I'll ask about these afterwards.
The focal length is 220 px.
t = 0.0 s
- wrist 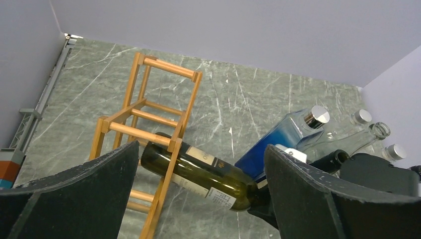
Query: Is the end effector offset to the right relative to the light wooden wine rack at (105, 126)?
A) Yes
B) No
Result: A
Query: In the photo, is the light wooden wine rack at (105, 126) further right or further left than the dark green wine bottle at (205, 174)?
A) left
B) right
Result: A
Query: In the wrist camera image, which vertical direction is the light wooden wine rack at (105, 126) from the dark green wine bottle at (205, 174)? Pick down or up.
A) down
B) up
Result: B
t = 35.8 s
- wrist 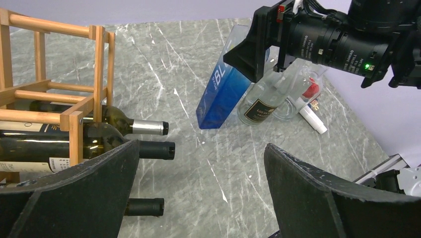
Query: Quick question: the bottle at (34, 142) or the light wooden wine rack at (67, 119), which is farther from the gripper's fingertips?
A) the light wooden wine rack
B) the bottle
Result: B
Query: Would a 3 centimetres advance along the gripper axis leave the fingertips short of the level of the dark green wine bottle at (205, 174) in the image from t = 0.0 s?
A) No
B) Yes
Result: B
